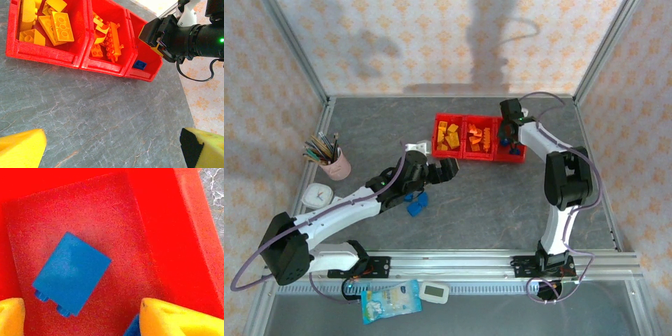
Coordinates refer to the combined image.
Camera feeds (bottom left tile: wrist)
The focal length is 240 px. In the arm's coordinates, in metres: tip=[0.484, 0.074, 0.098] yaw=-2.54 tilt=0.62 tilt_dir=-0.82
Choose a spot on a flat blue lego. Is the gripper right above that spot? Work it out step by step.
Flat blue lego: at (71, 273)
Spot straight below the gripper: (90, 294)
Offset right in the image ≈ -0.011 m
Offset up in the image ≈ 0.012 m
Image right, in the arm's axes = (cos(yaw), sin(yaw)) = (cos(-2.54), sin(-2.54)) = (-0.824, -0.566)
Image up, in the arm's axes = (-sin(yaw), cos(yaw)) = (0.566, -0.824)
Move = offset right × image right + offset up × image up = -0.011 × (-0.824, -0.566) + 0.012 × (0.566, -0.824) = (0.016, -0.004) m
Target = tip + move = (0.484, 0.074) + (0.016, -0.004) = (0.500, 0.070) m
Distance to move = √(0.016² + (-0.004)²) = 0.016 m
Lined up (within 0.02 m)? 0.016 < 0.02, so yes
